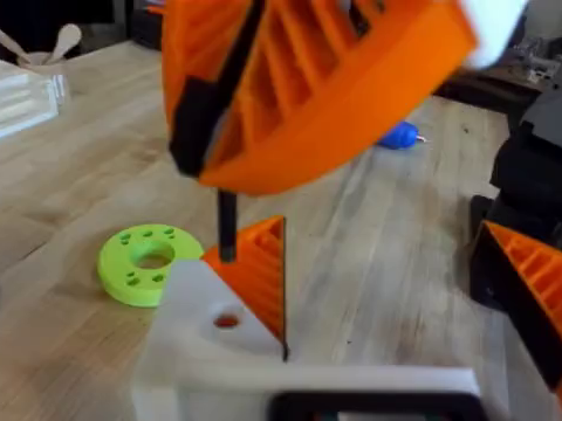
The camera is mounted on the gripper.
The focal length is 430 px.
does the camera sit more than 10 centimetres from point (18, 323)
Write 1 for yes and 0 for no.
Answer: 1
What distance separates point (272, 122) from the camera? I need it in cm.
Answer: 9 centimetres.
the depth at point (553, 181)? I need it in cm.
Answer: 41 centimetres.
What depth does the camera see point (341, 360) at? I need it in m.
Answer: 0.35 metres.
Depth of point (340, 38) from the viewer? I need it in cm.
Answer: 8 centimetres.
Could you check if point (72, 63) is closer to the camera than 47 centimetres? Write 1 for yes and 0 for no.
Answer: 0
